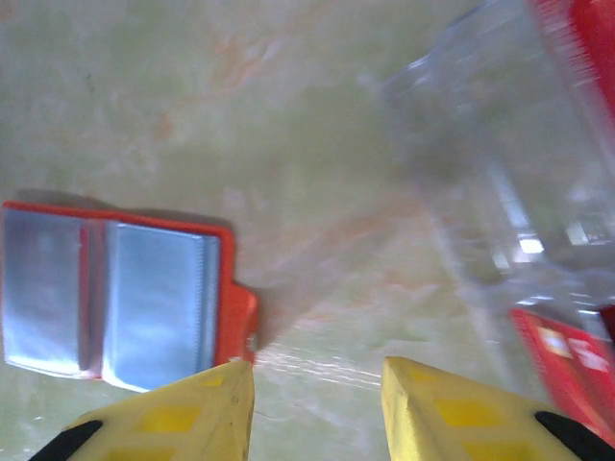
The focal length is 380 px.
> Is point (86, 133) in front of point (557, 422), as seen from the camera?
no
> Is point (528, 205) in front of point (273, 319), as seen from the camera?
yes
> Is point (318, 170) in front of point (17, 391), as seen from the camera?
yes
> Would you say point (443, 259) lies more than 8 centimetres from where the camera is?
yes
